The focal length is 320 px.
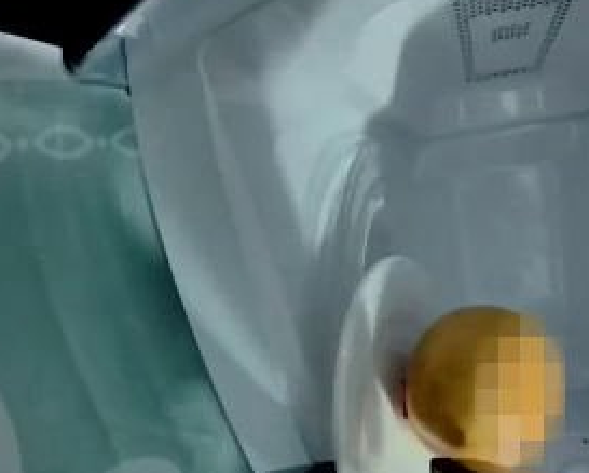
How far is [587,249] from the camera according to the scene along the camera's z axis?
0.227 meters

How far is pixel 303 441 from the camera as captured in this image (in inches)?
3.72

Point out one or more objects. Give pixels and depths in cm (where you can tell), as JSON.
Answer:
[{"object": "white plate", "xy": [365, 409]}, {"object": "round yellow food", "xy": [475, 376], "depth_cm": 9.8}]

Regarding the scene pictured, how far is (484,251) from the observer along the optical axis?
0.943ft

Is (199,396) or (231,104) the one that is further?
(199,396)

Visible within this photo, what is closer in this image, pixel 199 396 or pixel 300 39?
pixel 300 39

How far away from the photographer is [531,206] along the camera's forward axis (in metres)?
0.256

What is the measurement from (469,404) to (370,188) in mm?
113

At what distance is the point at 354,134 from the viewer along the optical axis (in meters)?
0.163

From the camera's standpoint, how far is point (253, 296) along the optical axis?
92mm

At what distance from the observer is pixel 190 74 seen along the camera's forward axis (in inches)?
3.40

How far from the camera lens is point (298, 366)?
0.322 feet

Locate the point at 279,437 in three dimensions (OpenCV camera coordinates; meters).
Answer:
(-0.008, 0.066, 0.097)

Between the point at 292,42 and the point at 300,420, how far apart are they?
116mm

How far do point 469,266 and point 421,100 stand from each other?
0.174m

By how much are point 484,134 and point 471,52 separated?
117mm

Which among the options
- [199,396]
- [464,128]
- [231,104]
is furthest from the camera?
[464,128]

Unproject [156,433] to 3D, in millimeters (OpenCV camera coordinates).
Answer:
(-51, 64, 99)
